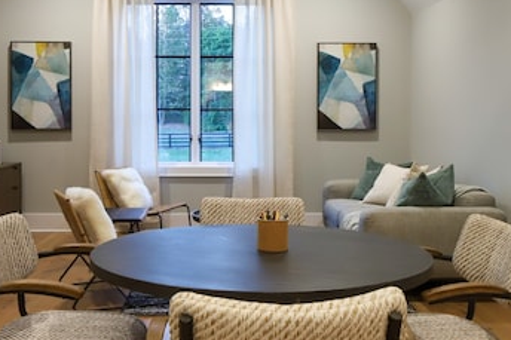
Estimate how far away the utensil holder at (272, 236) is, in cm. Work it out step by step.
Edges: (272, 219), (272, 254)
Physical size ≈ 11.1 cm
Apparent size = 254 - 219 = 35 px
Focal length ≈ 720 px
Distance from the camera = focal length · physical size / apparent size = 720 · 11.1 / 35 = 228.3 cm
